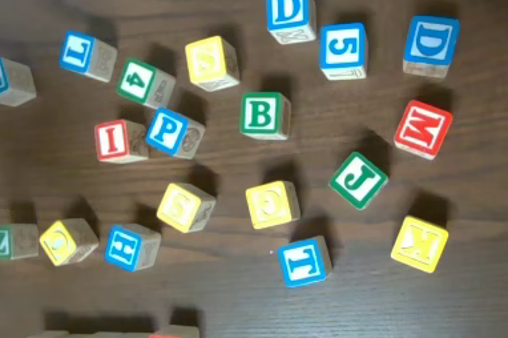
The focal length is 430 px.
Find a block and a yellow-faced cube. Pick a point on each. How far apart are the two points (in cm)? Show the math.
Block: pixel (422, 237), depth ≈ 28.7 cm
Yellow-faced cube: pixel (186, 208), depth ≈ 33.7 cm
Gap across the image ≈ 16.9 cm
Depth gap = 33.7 - 28.7 = 5.0 cm
Total distance = √(gap across the image² + depth gap²) = √(16.9² + 5.0²) = 17.6 cm
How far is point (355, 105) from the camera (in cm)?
32.4
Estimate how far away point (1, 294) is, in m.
0.427
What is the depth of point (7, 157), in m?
0.417
